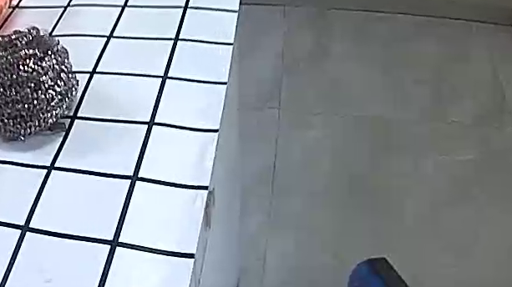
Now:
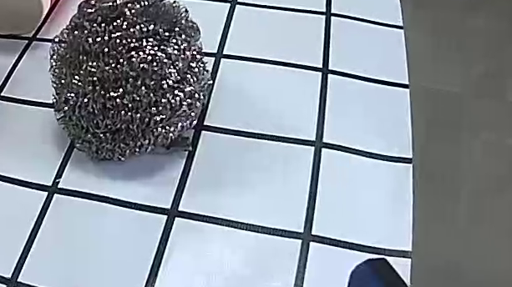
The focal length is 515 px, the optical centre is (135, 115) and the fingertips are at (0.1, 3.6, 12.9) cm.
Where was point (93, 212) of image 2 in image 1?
[2, 170]
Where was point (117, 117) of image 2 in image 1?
[13, 108]
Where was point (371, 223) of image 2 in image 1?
[180, 169]
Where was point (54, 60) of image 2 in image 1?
out of view
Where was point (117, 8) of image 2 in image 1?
[12, 41]
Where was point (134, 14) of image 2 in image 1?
[23, 44]
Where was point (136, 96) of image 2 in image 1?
[24, 94]
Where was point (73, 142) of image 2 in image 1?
out of view
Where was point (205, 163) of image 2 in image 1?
[74, 138]
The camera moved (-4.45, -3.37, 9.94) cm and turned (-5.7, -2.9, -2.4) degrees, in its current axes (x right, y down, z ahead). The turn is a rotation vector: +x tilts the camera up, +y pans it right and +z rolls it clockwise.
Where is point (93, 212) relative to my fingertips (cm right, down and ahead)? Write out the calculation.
Same point in image 1: (2, 170)
Lens distortion: small
With the camera's turn undone = (2, 170) rotated by (5.7, 2.9, 2.4) degrees = (29, 113)
Parallax in y = 113 - 212 = -99 px
Pixels from centre = 113 - 115 = -2 px
Depth = (focal length × move down - pixels from centre × move ahead) / parallax = (515 × (-3.37) - (-2) × 9.94) / (-99) = (-1735.55 - (-19.88)) / (-99) = -1715.67 / (-99) = 17.3 cm
Right of the camera = (x - centre x) × depth / focal length = (93 - 135) × 17.3 / 515 = -1.4 cm
Down from the camera = (y - centre y) × depth / focal length = (212 - 115) × 17.3 / 515 = 3.3 cm
From the fingertips = (right, down, depth) - fingertips = (-1.4, 3.3, 17.3) - (0.1, 3.6, 12.9) = (-1.5, -0.3, 4.4) cm
Between the fingers? no
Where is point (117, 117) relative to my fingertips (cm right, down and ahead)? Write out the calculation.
Same point in image 1: (13, 108)
Lens distortion: small
With the camera's turn undone = (13, 108) rotated by (5.7, 2.9, 2.4) degrees = (41, 52)
Parallax in x = 41 - 117 = -76 px
Pixels from centre = 41 - 135 = -94 px
Depth = (focal length × move right - pixels from centre × move ahead) / parallax = (515 × (-4.45) - (-94) × 9.94) / (-76) = (-2291.75 - (-934.36)) / (-76) = -1357.39 / (-76) = 17.9 cm
Right of the camera = (x - centre x) × depth / focal length = (117 - 135) × 17.9 / 515 = -0.6 cm
Down from the camera = (y - centre y) × depth / focal length = (117 - 115) × 17.9 / 515 = 0.1 cm
From the fingertips = (right, down, depth) - fingertips = (-0.6, 0.1, 17.9) - (0.1, 3.6, 12.9) = (-0.7, -3.5, 5.0) cm
Between the fingers? no
